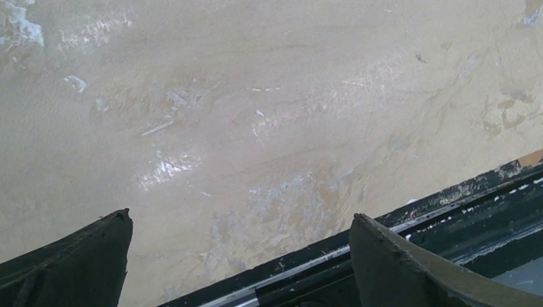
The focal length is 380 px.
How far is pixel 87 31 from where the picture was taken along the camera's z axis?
10.13 inches

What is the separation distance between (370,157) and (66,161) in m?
0.26

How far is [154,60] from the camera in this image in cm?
27.5

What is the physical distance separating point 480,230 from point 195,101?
1.142 feet

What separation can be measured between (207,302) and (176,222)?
0.331ft

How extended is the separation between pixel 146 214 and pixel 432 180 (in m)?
0.27

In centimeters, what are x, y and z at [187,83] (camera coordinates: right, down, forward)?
(-6.4, -5.3, 28.7)

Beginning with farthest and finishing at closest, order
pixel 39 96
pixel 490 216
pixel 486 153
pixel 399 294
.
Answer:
1. pixel 490 216
2. pixel 486 153
3. pixel 39 96
4. pixel 399 294

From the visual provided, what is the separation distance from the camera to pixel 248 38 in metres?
0.29

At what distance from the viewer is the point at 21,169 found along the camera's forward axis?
27.7cm

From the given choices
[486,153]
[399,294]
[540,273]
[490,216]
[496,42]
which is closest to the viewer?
[399,294]

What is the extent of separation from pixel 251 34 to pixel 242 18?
14mm

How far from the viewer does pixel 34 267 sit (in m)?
0.09

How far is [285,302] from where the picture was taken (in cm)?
38.7

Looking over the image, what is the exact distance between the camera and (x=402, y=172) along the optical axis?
1.211 feet

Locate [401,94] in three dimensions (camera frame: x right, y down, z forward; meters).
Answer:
(0.115, -0.052, 0.339)

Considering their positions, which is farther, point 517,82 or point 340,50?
point 517,82

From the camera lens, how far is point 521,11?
341 millimetres

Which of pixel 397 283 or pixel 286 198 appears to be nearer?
pixel 397 283

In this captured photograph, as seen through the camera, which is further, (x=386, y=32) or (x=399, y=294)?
(x=386, y=32)

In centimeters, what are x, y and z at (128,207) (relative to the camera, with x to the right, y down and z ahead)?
(-11.8, 4.5, 30.9)

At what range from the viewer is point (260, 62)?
0.971ft

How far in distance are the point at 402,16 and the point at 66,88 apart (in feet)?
0.87
